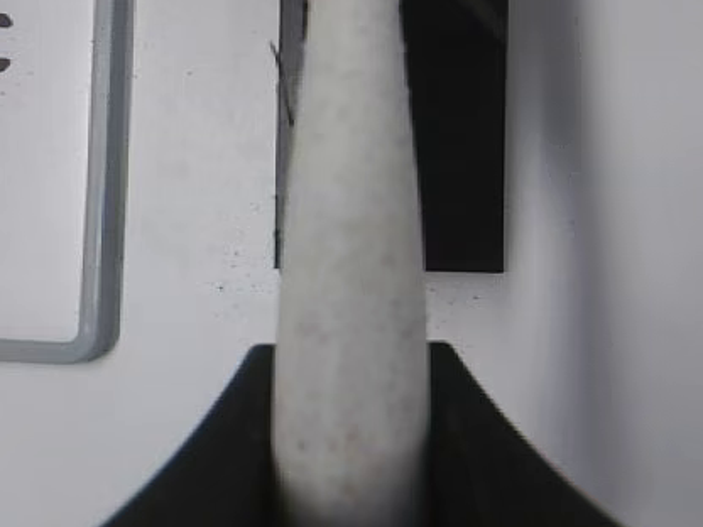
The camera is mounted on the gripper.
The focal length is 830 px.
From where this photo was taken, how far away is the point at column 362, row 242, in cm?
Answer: Roughly 9.9 centimeters.
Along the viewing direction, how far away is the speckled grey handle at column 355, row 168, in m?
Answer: Roughly 0.104 meters.
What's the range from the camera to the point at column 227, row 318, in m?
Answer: Roughly 0.295 meters.
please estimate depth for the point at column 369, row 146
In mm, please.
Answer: Roughly 106 millimeters.
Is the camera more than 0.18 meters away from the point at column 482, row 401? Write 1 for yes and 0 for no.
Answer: 0
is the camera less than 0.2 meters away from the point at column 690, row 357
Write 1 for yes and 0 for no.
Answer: 0
